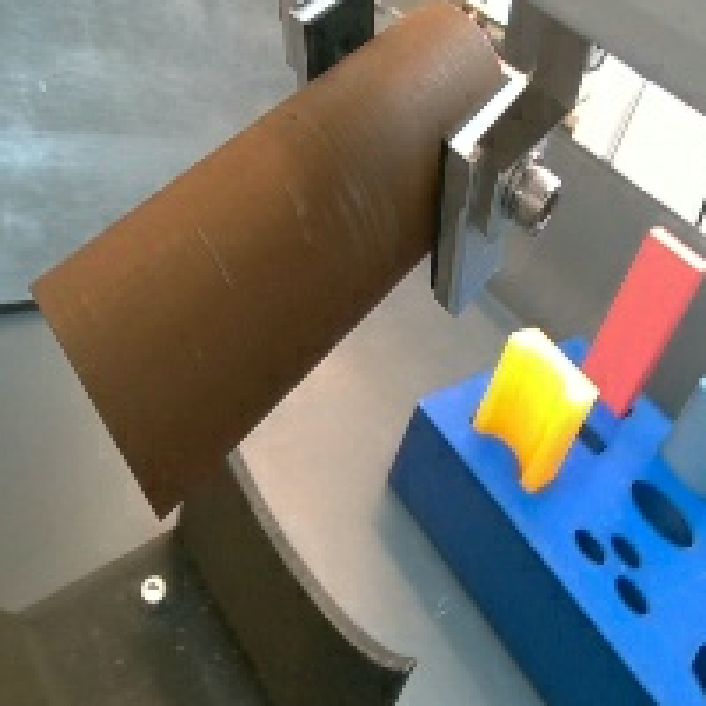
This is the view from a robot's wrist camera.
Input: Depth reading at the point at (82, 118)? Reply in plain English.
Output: It's about 36.5 cm away.
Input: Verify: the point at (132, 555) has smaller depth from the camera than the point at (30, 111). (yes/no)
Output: Yes
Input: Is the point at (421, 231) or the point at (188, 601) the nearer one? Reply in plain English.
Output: I'd say the point at (421, 231).
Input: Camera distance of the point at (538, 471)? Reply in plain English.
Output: It's 30.9 cm away.
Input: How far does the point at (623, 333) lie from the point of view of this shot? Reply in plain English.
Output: 40.1 cm, roughly.
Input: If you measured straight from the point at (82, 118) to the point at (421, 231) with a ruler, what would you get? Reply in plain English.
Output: They're about 32.3 cm apart.
